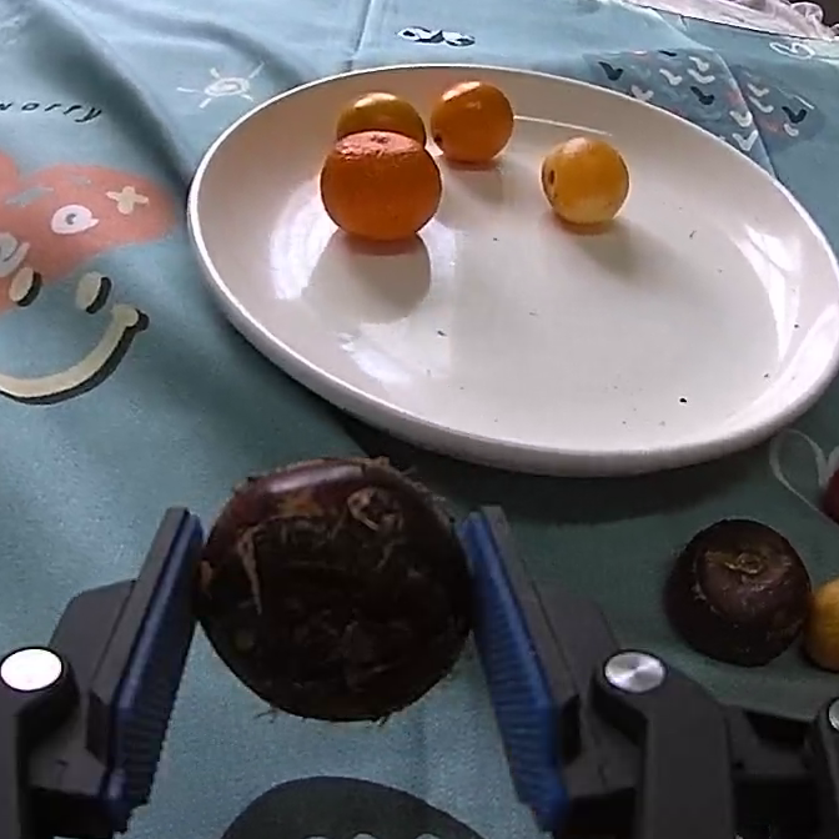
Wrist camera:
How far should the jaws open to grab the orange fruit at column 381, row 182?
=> 4.6 cm.
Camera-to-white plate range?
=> 26.7 cm.
